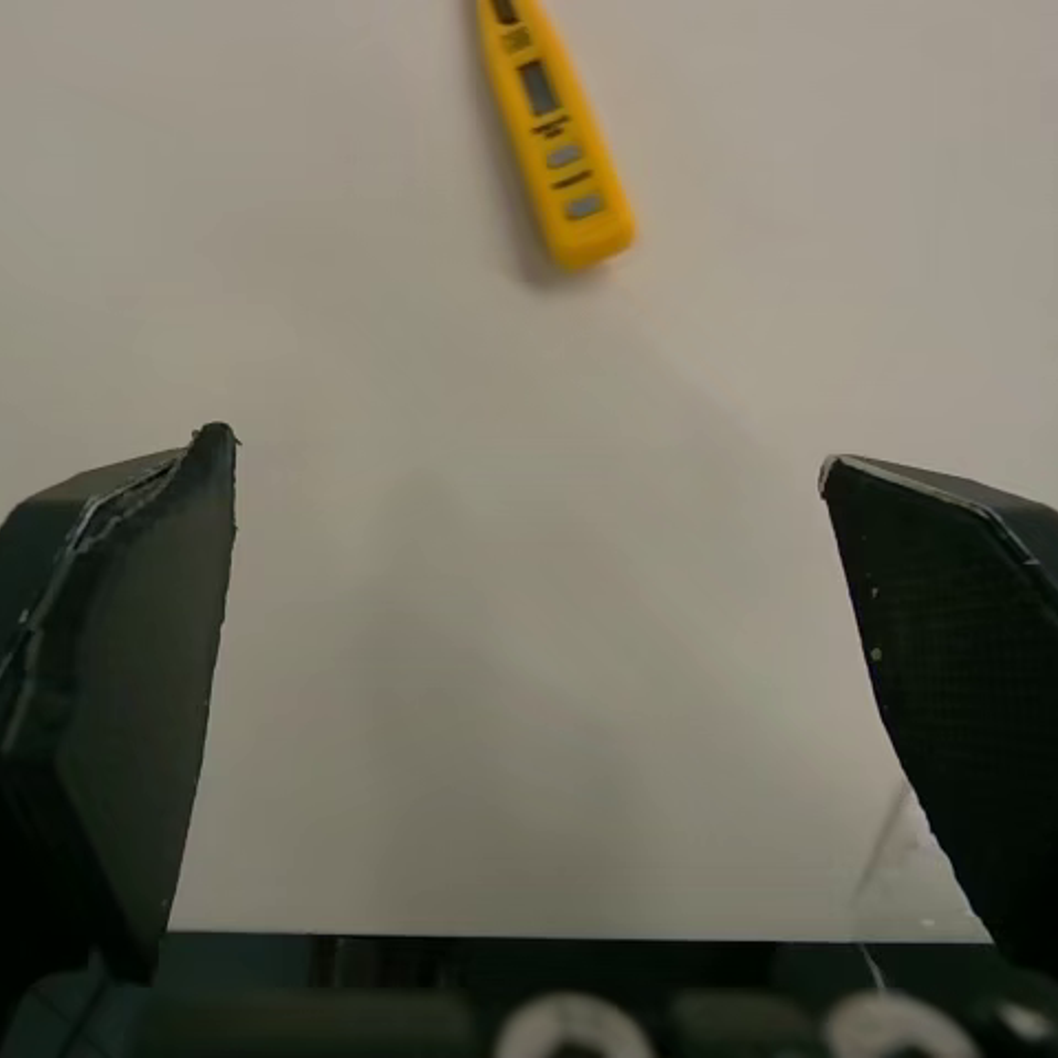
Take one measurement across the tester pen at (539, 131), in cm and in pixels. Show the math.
Real size ≈ 1.8 cm
Edge pixels: (511, 143), (590, 111)
Size in pixels = √((590 − 511)² + (143 − 111)²) = 85 px
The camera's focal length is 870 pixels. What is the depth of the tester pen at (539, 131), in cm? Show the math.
Distance from the camera = focal length × real size ÷ size in pixels = 870 × 1.8 ÷ 85 = 18.4 cm
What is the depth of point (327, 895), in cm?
13.5
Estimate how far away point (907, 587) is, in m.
0.082
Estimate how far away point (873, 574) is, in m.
0.089
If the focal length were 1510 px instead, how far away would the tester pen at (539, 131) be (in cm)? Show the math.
Distance from the camera = focal length × real size ÷ size in pixels = 1510 × 1.8 ÷ 85 = 32.0 cm
